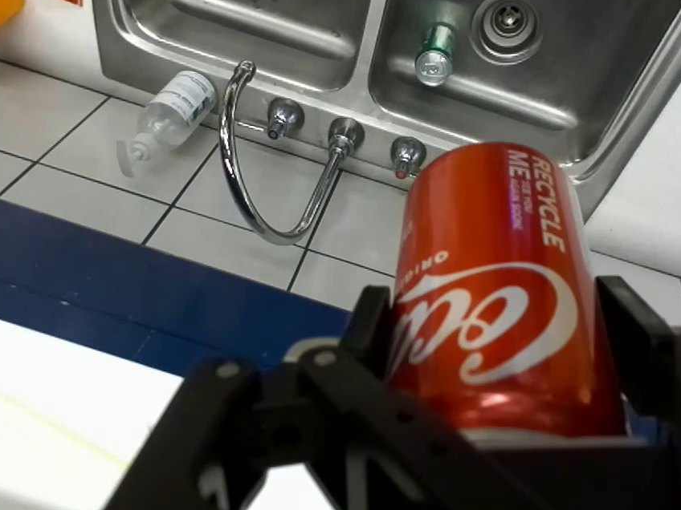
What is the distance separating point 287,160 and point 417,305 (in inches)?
34.09

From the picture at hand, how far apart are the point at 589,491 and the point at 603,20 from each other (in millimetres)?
917

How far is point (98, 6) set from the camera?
0.903 meters

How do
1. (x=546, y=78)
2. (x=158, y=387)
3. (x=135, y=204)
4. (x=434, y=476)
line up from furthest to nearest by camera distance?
(x=546, y=78)
(x=135, y=204)
(x=158, y=387)
(x=434, y=476)

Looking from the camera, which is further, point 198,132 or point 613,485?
point 198,132

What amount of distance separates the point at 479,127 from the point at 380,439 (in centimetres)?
89.0

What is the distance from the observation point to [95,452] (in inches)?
14.74

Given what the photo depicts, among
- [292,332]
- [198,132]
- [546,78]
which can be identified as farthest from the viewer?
[198,132]

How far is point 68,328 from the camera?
302 mm

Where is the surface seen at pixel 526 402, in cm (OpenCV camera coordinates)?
(3.8, 3.0, 11.7)

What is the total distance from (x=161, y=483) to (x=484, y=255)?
0.089 metres

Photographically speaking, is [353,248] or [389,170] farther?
[389,170]

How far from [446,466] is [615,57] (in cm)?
91.6

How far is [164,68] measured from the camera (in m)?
0.948

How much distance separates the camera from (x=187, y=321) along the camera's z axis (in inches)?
12.50

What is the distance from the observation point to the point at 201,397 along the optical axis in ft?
0.358

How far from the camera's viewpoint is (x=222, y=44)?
946 mm

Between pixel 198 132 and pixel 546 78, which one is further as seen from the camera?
pixel 198 132

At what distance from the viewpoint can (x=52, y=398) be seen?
1.112 ft

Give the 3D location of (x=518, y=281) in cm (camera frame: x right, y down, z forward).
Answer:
(4.2, 0.6, 13.6)

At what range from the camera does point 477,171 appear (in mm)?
165

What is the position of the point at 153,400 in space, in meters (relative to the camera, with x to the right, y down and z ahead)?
(-0.097, 0.076, 0.315)

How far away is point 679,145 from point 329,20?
57.0cm
